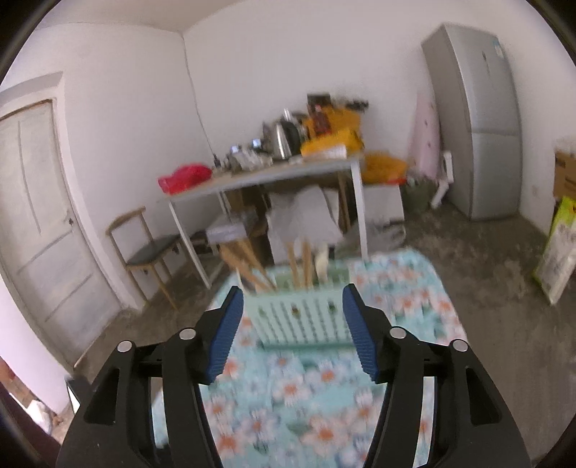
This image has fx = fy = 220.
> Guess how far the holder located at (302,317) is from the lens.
~0.33 m
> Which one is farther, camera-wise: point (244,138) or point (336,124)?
point (244,138)
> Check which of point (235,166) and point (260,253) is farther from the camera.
point (260,253)
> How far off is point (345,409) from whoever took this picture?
~0.24 m
